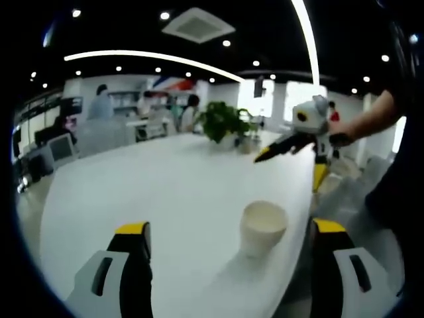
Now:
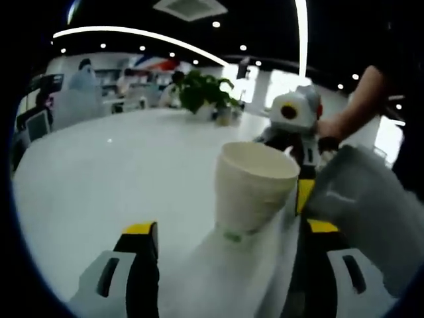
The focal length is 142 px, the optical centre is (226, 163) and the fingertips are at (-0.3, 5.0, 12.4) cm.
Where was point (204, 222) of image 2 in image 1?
[226, 250]
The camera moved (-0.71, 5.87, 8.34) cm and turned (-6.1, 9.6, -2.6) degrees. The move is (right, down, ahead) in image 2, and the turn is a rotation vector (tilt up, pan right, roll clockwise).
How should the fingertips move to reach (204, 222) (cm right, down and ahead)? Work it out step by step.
Same point in image 1: (226, 250)
Lens distortion: too large to triangulate
Estimated depth ≈ 18.3 cm
Right of the camera ≈ -3.1 cm
Down from the camera ≈ 8.3 cm
From the fingertips = (right, down, depth) − fingertips = (-3.1, 8.3, 18.3) − (-0.3, 5.0, 12.4) = (-2.8, 3.3, 5.9) cm
Is that point where the fingertips would close? no
